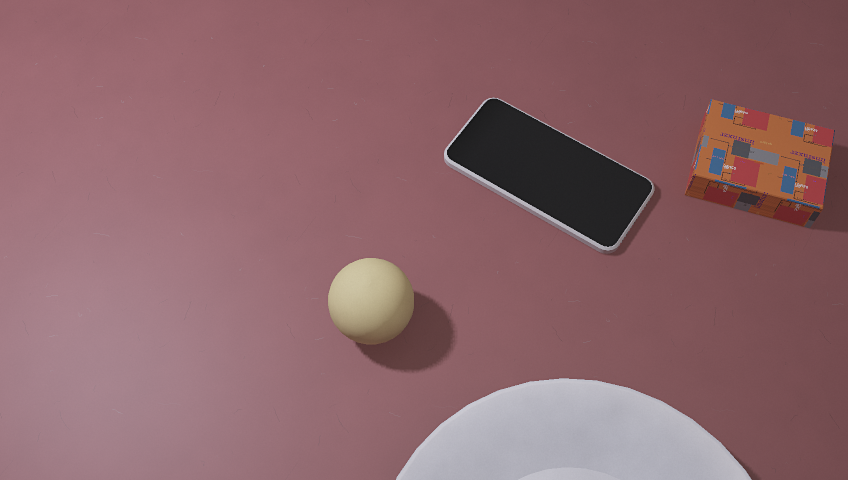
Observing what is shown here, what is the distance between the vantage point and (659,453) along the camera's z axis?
60.6 centimetres

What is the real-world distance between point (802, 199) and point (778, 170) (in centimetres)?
2.7

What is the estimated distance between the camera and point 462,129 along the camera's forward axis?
730 mm

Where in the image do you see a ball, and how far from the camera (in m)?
[371, 301], 0.612 m

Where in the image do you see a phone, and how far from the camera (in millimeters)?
(550, 174), 711 millimeters

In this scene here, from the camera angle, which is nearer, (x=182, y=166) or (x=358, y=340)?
(x=358, y=340)

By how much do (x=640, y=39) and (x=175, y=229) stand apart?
39.3 centimetres

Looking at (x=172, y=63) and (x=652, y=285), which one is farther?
(x=172, y=63)

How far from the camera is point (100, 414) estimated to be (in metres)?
0.633

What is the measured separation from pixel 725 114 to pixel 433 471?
1.105 feet

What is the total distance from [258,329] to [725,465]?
12.33 inches

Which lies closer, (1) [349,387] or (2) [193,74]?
(1) [349,387]

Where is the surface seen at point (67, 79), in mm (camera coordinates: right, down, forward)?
(-280, -126, 764)

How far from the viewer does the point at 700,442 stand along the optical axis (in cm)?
60.1

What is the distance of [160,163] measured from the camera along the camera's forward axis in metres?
0.726

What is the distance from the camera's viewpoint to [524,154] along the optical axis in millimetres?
719

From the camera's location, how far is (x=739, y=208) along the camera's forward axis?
703 mm

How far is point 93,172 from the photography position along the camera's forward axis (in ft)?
2.370

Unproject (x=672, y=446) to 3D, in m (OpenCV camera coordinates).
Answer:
(0.154, 0.128, 0.605)
